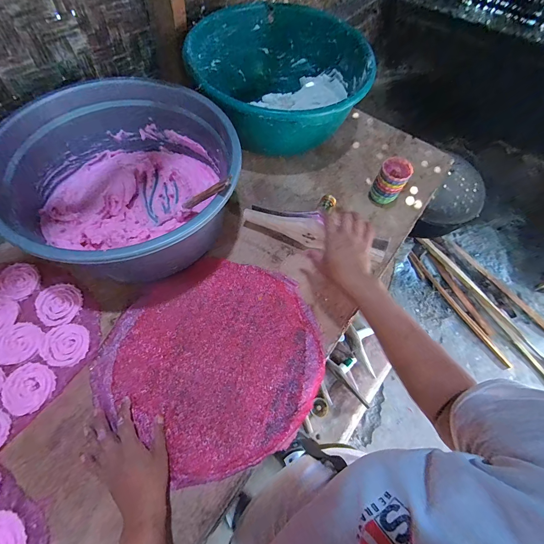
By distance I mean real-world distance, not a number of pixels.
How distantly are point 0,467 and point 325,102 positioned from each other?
91.5 cm

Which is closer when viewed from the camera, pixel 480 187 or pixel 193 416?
pixel 193 416

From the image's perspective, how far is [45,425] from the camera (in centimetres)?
45.8

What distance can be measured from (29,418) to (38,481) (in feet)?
0.300

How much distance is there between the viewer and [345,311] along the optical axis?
57.0cm

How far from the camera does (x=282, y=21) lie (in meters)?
0.804

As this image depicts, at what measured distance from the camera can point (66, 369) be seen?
0.494 meters

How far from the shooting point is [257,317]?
0.563 m

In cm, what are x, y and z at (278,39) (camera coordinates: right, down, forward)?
(1.9, -65.2, 83.4)

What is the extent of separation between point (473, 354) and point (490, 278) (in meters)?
0.499

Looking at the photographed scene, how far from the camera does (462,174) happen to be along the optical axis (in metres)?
1.447

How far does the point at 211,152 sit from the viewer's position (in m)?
0.639

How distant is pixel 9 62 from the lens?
0.594 meters

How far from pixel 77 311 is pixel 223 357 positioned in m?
0.280

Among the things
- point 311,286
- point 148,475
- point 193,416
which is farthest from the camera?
point 311,286

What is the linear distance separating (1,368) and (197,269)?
0.354 metres

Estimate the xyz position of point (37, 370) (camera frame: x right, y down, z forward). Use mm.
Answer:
(-386, 162, 491)

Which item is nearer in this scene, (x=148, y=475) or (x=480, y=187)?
(x=148, y=475)

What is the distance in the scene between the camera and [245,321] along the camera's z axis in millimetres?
559

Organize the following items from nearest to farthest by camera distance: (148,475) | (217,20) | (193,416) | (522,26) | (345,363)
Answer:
(148,475) → (193,416) → (217,20) → (345,363) → (522,26)

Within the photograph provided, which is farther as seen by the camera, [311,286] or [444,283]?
[444,283]

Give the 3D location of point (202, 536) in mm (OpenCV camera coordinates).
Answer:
(-94, 361, 406)

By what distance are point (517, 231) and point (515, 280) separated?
11.77 inches
